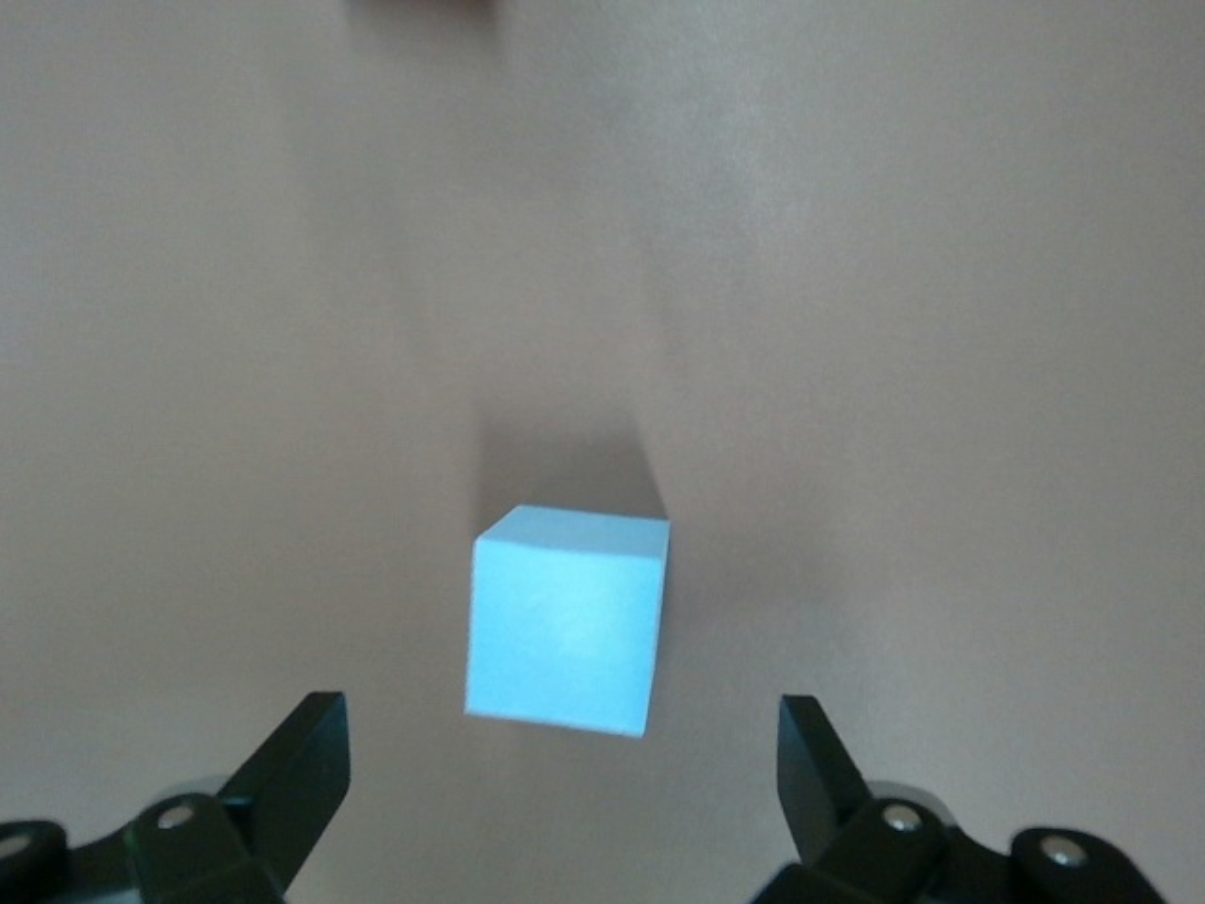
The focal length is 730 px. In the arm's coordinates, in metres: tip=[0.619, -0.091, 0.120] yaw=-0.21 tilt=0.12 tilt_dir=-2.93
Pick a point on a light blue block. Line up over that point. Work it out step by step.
Light blue block: pixel (567, 582)
Where the gripper would land: (599, 626)
Offset right in the picture ≈ -0.010 m
Offset up in the picture ≈ 0.014 m
Picture right, in the arm's axes = (cos(yaw), sin(yaw)) = (cos(-0.21), sin(-0.21)) = (0.978, -0.208)
Picture up, in the arm's axes = (-sin(yaw), cos(yaw)) = (0.208, 0.978)
Move = offset right × picture right + offset up × picture up = -0.010 × (0.978, -0.208) + 0.014 × (0.208, 0.978) = (-0.007, 0.016) m
Goal = tip + move = (0.619, -0.091) + (-0.007, 0.016) = (0.612, -0.075) m
Distance to move = √((-0.007)² + 0.016²) = 0.017 m
Lined up already (within 0.02 m)? 0.017 < 0.02, so yes
